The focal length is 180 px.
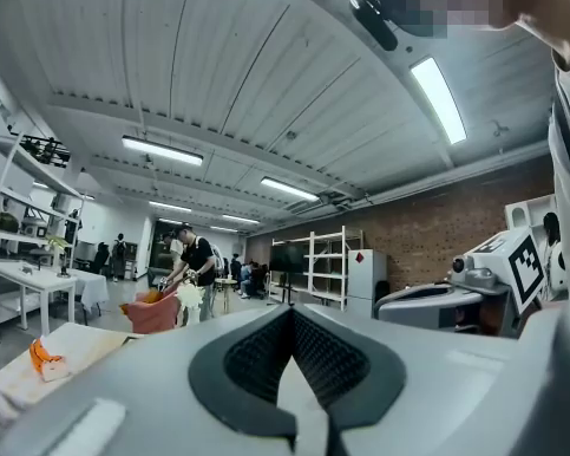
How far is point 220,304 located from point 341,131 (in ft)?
15.178

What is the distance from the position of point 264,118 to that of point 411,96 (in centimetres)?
171.9

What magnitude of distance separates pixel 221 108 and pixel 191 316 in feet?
7.430

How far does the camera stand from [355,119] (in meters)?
1.932

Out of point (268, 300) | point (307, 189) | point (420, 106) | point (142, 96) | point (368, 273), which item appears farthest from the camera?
point (268, 300)

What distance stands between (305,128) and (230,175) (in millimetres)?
2142

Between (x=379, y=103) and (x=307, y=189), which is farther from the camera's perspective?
(x=307, y=189)

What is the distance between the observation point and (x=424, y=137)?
1962 mm

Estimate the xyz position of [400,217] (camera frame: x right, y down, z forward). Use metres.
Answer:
(2.333, -0.182, 3.193)

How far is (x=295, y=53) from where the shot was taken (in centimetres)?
119.5

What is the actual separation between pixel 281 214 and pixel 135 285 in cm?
538.7

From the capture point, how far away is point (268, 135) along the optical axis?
239.8 cm

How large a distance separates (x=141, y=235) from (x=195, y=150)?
4.550 m

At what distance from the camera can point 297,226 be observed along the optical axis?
599.9cm

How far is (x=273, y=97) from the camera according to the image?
172.8 centimetres

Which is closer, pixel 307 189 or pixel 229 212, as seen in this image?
pixel 307 189

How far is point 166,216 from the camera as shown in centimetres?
561.9

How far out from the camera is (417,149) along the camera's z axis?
2.243 m

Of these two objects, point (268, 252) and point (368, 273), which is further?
point (268, 252)

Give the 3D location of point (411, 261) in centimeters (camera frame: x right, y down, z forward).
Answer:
(236.2, 66.0, 289.3)

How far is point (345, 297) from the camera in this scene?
3325 millimetres

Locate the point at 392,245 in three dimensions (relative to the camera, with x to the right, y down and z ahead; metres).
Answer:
(2.173, 0.368, 3.267)

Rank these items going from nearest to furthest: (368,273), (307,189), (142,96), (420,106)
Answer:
(420,106) → (142,96) → (368,273) → (307,189)
